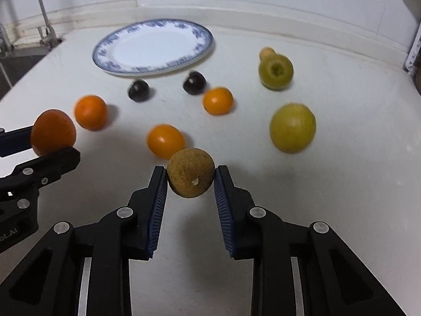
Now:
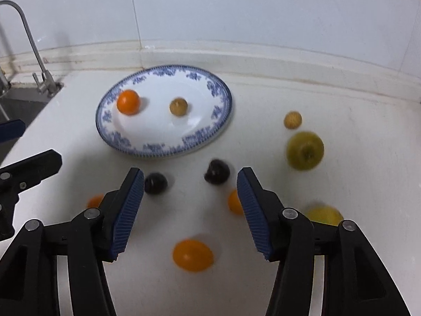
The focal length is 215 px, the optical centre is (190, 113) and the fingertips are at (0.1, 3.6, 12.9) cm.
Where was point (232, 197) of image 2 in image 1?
[205, 96]
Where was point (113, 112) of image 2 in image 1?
[108, 50]
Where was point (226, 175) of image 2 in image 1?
[203, 84]
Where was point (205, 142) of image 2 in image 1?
[186, 64]
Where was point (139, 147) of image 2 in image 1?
[128, 69]
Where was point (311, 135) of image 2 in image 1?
[281, 56]
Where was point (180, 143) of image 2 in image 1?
[164, 65]
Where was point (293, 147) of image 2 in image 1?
[262, 64]
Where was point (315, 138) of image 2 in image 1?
[284, 58]
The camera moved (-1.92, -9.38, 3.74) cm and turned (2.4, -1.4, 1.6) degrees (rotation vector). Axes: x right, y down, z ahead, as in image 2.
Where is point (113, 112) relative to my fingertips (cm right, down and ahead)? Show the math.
Match in image 1: (108, 50)
Lens distortion: too large to triangulate
Depth ≈ 33.2 cm
Right of the camera ≈ -12.5 cm
Down from the camera ≈ -0.3 cm
From the fingertips = (right, down, depth) - fingertips = (-12.5, -0.3, 33.2) - (0.1, 3.6, 12.9) = (-12.6, -3.9, 20.3) cm
If I closed now, would that point be between the fingertips? no
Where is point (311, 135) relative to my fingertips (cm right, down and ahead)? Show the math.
Match in image 1: (281, 56)
Lens distortion: too large to triangulate
Depth ≈ 22.0 cm
Right of the camera ≈ 14.0 cm
Down from the camera ≈ 2.4 cm
From the fingertips = (right, down, depth) - fingertips = (14.0, 2.4, 22.0) - (0.1, 3.6, 12.9) = (13.9, -1.2, 9.1) cm
If I closed now, would that point be between the fingertips? no
